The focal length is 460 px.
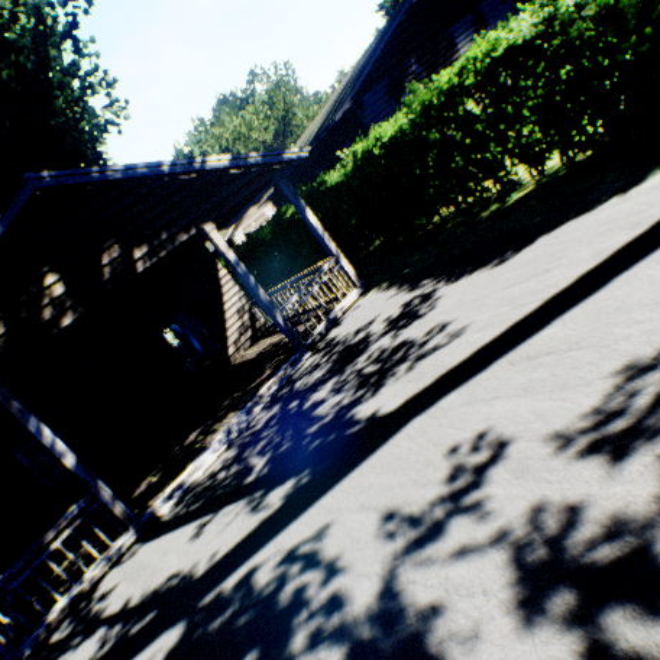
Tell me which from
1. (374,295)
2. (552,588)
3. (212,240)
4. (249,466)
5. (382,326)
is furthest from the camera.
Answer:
(374,295)

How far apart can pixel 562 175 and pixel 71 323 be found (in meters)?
9.78

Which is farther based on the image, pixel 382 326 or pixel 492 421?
pixel 382 326

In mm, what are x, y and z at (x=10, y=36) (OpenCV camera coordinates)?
(-11739, -10751, 16309)

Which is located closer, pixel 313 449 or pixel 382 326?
pixel 313 449

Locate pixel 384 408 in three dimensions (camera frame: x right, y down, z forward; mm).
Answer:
(689, 1048, 6211)

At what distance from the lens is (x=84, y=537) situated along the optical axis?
9298 millimetres

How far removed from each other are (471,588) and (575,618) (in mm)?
695

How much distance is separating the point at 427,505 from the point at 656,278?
10.7 feet

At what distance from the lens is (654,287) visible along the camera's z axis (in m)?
4.92

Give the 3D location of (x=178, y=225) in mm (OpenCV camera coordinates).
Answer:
(-3138, -2156, 9324)

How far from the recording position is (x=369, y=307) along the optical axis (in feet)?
34.7

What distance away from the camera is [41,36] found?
1451 centimetres

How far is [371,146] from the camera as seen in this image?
12.4 meters

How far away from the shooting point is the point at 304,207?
37.4ft

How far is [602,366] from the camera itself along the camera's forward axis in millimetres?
4389

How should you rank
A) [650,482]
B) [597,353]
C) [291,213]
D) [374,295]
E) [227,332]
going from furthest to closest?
[291,213], [227,332], [374,295], [597,353], [650,482]

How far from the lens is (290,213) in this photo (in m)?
17.0

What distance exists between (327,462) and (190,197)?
6500 millimetres

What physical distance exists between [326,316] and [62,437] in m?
7.62

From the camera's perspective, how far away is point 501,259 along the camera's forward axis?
26.4 feet

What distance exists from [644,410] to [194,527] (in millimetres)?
5840

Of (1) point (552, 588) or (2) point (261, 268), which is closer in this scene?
(1) point (552, 588)
